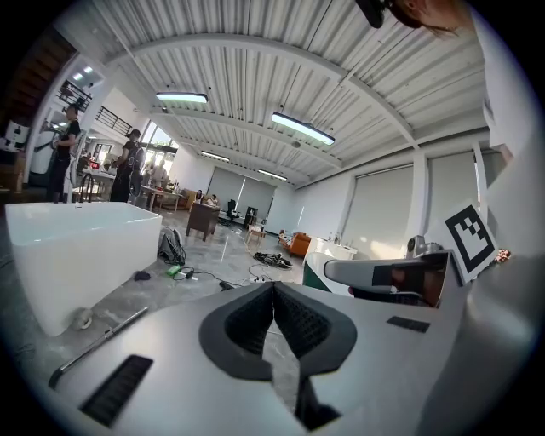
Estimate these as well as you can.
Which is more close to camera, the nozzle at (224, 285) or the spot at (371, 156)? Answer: nozzle at (224, 285)
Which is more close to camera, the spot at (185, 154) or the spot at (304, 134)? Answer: spot at (304, 134)
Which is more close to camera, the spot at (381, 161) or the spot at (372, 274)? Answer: spot at (372, 274)
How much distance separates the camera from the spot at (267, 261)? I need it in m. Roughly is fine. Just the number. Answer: 2.5
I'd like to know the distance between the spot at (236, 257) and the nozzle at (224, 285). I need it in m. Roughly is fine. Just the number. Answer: 1.0
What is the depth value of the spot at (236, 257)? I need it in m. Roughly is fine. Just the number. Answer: 2.4
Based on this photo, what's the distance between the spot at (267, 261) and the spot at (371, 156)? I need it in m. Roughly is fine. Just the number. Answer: 3.1
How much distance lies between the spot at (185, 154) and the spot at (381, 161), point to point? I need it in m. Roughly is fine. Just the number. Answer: 6.7
